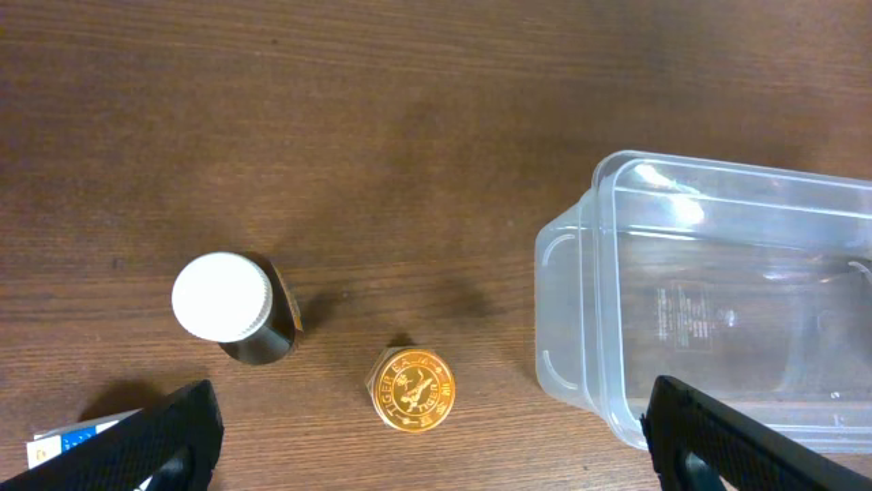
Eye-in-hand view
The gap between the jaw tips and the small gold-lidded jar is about 0.120 m.
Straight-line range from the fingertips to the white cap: 0.091 m.
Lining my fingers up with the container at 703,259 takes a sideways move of 0.194 m right.
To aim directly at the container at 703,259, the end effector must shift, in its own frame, down.
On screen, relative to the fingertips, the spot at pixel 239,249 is higher.
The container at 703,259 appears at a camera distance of 0.320 m.
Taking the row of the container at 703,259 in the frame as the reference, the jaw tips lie below it.
